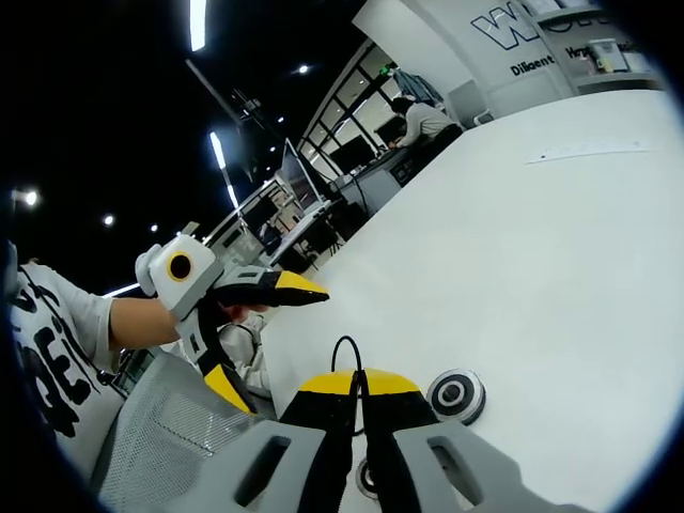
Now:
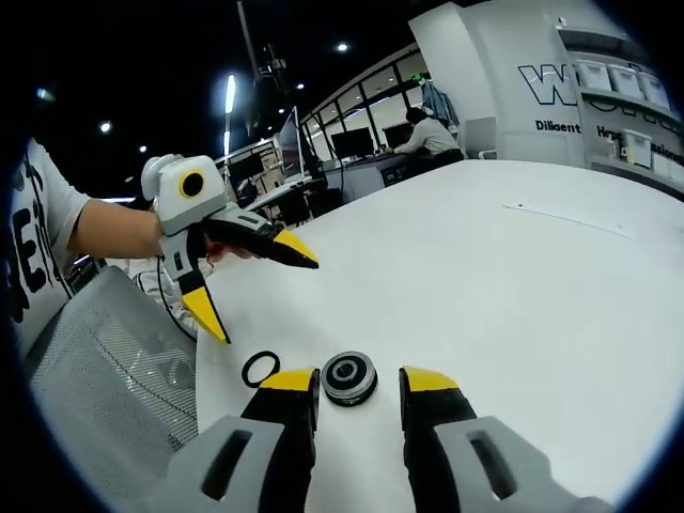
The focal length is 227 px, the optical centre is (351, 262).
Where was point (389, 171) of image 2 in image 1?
[398, 169]
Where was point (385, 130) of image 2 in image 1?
[377, 131]
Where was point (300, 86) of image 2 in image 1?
[280, 119]
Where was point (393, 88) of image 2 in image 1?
[367, 88]
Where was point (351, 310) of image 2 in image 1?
[427, 325]
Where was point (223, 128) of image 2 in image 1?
[225, 184]
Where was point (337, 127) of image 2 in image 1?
[331, 145]
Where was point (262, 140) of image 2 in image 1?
[265, 182]
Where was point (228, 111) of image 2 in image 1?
[222, 166]
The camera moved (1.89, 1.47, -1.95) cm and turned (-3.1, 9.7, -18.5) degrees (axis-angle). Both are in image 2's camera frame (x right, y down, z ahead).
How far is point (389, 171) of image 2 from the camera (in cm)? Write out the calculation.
Match in image 1: (398, 169)
Lens distortion: too large to triangulate
Estimated depth ~ 198.5 cm
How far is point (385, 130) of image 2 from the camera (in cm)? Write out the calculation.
Match in image 1: (377, 131)
Lens distortion: too large to triangulate
Estimated depth ~ 292.6 cm
